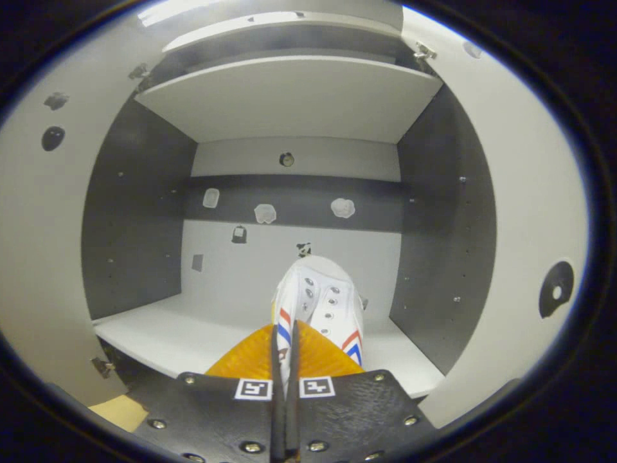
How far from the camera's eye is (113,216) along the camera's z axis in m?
0.215

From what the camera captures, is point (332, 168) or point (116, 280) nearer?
point (116, 280)

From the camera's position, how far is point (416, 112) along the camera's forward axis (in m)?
0.270

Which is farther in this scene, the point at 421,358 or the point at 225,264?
the point at 225,264

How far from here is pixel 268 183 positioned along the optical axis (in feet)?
1.385

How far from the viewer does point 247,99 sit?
0.276 meters

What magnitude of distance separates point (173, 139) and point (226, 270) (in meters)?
0.358

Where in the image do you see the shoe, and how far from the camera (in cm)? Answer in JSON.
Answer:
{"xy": [319, 301], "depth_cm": 16.1}

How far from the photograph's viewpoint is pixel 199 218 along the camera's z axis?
425mm

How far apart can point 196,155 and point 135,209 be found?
0.798 feet

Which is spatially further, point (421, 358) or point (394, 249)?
point (394, 249)

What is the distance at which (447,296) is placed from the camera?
0.214 metres

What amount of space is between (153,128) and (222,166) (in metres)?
0.197

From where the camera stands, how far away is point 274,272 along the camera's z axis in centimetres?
41.2

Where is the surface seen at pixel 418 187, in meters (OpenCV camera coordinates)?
(0.202, -0.090, 0.329)

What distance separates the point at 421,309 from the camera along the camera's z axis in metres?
0.271

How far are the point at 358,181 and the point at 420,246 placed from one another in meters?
0.194

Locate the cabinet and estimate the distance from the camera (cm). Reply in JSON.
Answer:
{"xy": [294, 97], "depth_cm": 27.7}

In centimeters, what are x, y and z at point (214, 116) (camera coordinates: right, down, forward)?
(-17.8, -26.6, 32.2)
